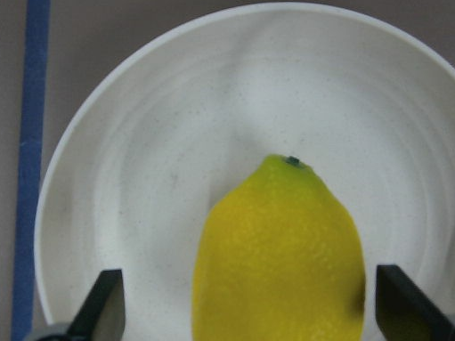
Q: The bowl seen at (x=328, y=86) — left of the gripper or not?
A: No.
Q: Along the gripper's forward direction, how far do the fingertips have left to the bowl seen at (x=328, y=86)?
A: 3.0 centimetres.
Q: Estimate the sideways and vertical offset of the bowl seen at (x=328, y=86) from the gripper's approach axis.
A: Right 3.7 centimetres, then up 7.3 centimetres.
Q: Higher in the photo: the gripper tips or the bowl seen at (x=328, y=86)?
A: The bowl seen at (x=328, y=86).
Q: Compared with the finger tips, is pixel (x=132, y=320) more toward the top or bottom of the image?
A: Bottom.
